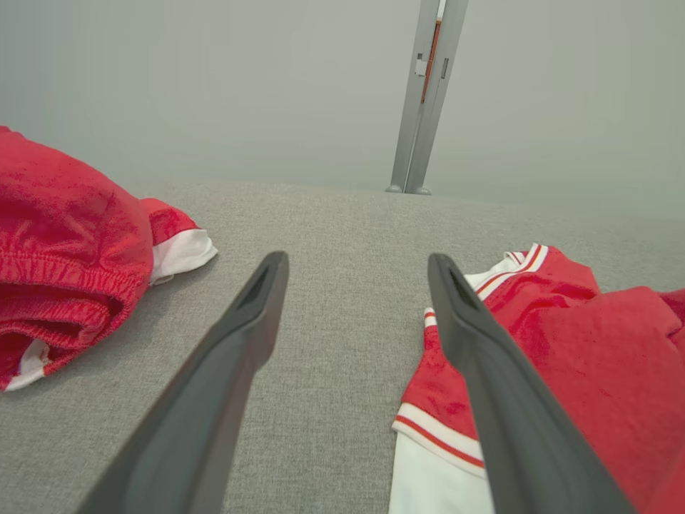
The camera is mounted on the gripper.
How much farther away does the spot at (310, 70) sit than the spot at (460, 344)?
Around 549mm.
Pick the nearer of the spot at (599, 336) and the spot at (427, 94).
The spot at (599, 336).
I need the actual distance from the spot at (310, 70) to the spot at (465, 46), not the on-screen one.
Around 283mm.
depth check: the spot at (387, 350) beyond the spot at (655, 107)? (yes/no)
No.
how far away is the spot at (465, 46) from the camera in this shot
Around 603mm.
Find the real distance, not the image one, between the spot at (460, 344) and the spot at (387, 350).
Around 168mm.
